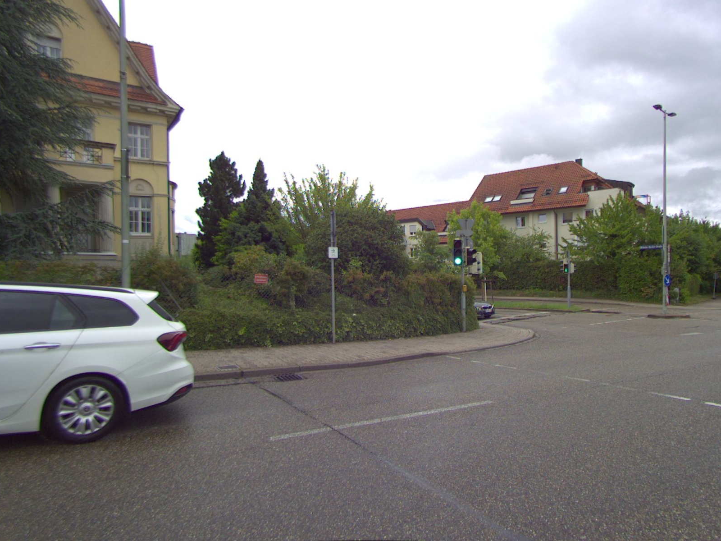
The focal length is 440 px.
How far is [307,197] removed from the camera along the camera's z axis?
15.8 metres

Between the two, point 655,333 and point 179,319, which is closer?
point 179,319

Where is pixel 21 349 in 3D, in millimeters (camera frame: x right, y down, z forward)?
(-2988, 668, 3992)

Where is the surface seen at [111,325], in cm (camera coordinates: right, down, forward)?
(-247, 53, 447)

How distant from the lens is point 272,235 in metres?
19.7

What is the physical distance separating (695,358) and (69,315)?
10.7 meters

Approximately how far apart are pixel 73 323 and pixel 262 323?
214 inches

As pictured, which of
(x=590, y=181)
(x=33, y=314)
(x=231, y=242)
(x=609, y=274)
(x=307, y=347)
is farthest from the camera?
(x=590, y=181)

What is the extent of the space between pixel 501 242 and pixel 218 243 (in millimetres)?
31218

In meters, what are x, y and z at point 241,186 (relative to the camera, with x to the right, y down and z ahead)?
(-6.25, -4.23, 23.47)

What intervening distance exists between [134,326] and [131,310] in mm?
166

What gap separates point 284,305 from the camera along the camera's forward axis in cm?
1035

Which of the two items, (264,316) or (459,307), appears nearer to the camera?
(264,316)

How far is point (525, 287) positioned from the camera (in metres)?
41.4

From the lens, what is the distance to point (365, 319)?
1143 cm

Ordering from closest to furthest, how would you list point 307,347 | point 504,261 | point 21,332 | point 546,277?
point 21,332, point 307,347, point 546,277, point 504,261

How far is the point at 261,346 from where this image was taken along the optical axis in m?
9.43

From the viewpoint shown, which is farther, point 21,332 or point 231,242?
point 231,242

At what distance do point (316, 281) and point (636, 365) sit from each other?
303 inches

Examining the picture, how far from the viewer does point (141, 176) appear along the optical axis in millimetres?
20976

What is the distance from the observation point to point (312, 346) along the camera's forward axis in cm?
964

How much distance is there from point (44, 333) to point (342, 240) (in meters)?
8.96

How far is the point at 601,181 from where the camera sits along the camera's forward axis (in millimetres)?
46770
